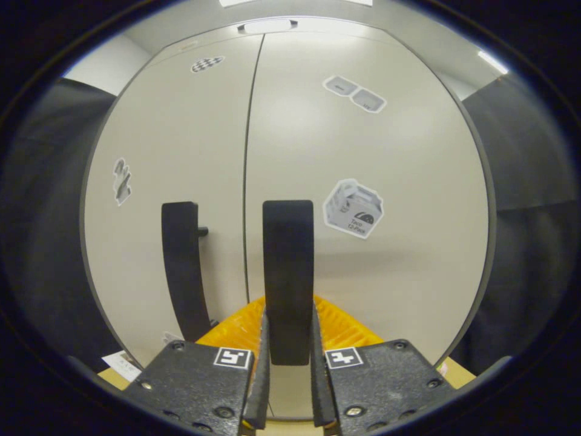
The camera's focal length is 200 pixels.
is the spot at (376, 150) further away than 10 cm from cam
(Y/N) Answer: Y
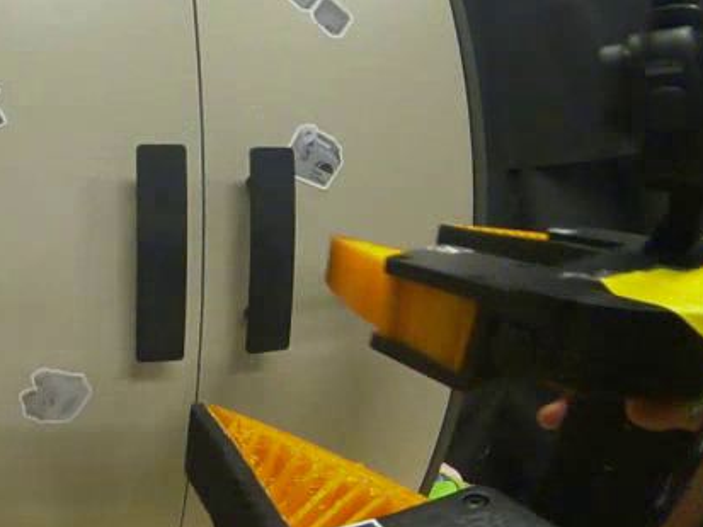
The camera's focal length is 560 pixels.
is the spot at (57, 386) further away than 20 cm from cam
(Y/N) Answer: Y
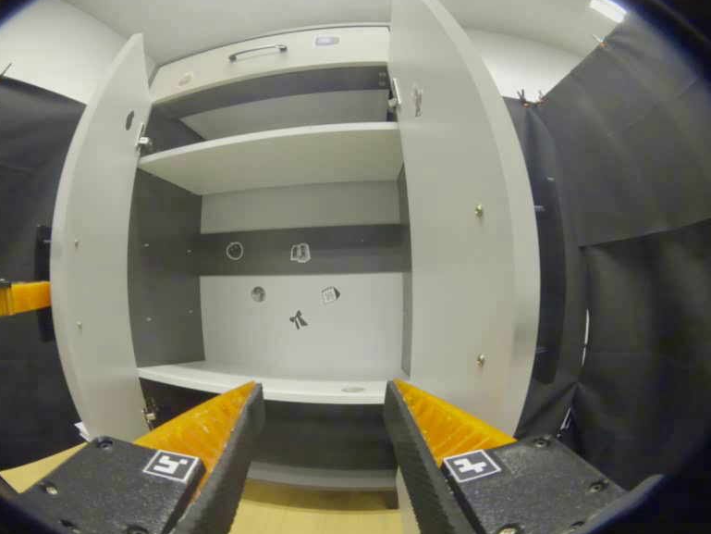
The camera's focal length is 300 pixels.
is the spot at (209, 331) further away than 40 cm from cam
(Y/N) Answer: Y
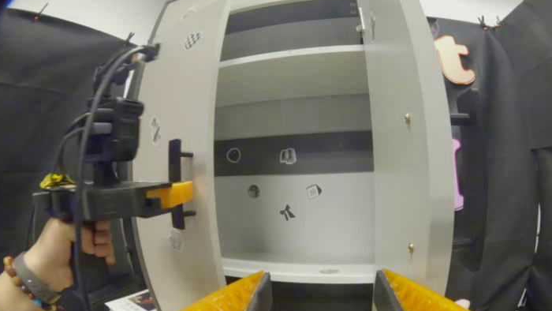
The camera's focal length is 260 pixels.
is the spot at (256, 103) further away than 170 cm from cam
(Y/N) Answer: N
